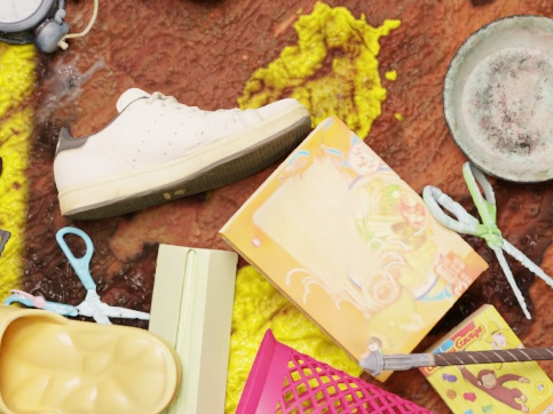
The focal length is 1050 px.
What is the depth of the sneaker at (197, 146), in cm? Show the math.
Edge pixels: (53, 178), (306, 107)
Real size across the line of sight ≈ 24.0 cm
Apparent size = √((306 − 53)² + (178 − 107)²) = 263 px
Depth = focal length × real size / apparent size = 1050 × 24.0 / 263 = 95.8 cm
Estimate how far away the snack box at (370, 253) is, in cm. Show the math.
Edge pixels: (273, 171), (436, 324)
Real size across the line of sight ≈ 20.2 cm
Apparent size = √((436 − 273)² + (324 − 171)²) = 224 px
Depth = focal length × real size / apparent size = 1050 × 20.2 / 224 = 94.7 cm
